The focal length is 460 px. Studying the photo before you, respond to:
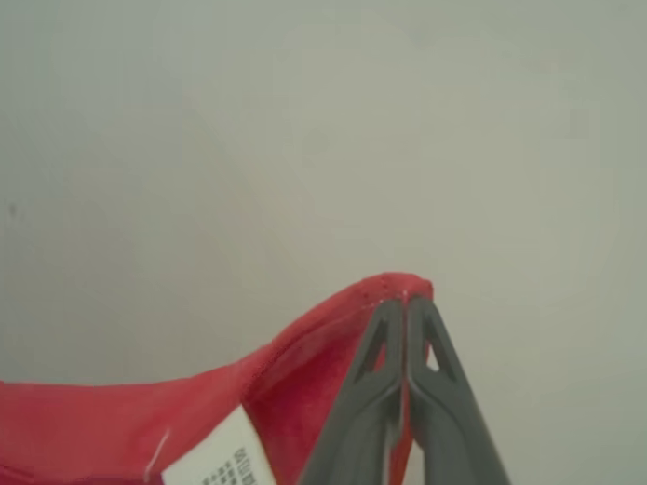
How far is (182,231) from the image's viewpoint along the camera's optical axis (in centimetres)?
40.2

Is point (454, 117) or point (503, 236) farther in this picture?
point (454, 117)

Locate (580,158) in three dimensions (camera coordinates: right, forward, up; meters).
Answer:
(0.204, 0.340, 0.070)

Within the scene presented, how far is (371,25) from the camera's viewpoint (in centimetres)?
41.4

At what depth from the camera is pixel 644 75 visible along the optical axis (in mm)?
333

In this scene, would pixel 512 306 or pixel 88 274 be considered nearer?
pixel 512 306

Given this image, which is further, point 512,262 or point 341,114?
point 341,114

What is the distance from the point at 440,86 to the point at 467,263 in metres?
0.153

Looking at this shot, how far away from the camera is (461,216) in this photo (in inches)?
13.10

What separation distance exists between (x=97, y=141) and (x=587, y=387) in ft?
1.449

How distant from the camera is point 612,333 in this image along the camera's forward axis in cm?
31.1

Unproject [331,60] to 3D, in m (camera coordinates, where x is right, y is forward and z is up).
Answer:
(0.010, 0.419, 0.157)

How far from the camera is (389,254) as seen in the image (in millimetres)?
354

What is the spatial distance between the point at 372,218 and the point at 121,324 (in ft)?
0.814

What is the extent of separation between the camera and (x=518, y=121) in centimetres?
35.9

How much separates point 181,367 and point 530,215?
328 mm

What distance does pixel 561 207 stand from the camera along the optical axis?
1.068 feet

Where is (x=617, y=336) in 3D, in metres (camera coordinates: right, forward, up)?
(0.227, 0.310, -0.071)

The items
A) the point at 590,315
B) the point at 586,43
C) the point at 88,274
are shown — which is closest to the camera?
the point at 590,315

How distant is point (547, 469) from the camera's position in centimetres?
34.7

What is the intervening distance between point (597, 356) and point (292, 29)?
0.381m

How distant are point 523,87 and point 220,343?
1.103 feet

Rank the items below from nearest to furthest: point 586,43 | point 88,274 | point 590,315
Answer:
point 590,315
point 586,43
point 88,274
